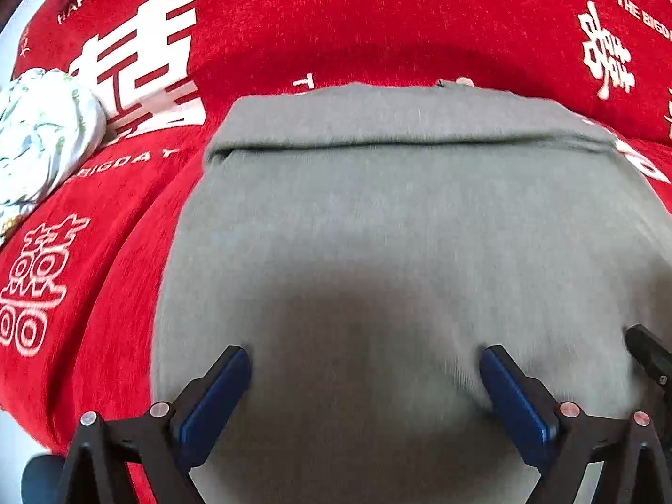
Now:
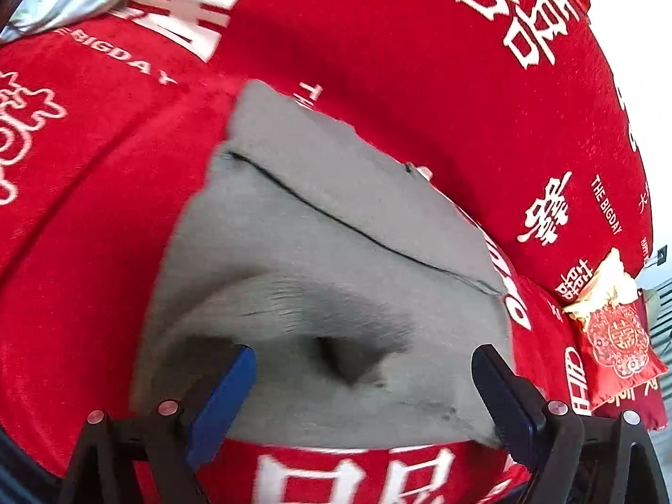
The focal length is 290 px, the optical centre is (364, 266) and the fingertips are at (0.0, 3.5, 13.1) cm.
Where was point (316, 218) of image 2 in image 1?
[325, 157]
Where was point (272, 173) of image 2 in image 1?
[261, 143]
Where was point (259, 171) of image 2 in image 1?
[249, 151]
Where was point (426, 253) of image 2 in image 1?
[488, 128]
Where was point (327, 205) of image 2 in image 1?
[332, 138]
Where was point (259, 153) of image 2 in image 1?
[243, 136]
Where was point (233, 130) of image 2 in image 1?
[215, 137]
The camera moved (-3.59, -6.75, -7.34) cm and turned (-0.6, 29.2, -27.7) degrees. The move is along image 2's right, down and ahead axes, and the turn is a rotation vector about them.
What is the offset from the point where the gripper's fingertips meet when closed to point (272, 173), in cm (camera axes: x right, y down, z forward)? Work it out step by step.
In image 1: (261, 143)
Lens distortion: too large to triangulate
Estimated depth: about 21.8 cm
Right of the camera: about -7.5 cm
Down from the camera: about -7.5 cm
Offset = (right, down, depth) - fingertips = (-7.5, -7.5, 21.8) - (0.0, 3.5, 13.1) = (-7.5, -11.0, 8.7) cm
Between the fingers? no
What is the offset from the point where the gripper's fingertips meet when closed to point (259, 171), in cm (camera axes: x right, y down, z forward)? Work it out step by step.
In image 1: (249, 151)
Lens distortion: too large to triangulate
Estimated depth: about 21.9 cm
Right of the camera: about -8.7 cm
Down from the camera: about -7.8 cm
Offset = (right, down, depth) - fingertips = (-8.7, -7.8, 21.9) - (0.0, 3.5, 13.1) = (-8.7, -11.3, 8.8) cm
Between the fingers? no
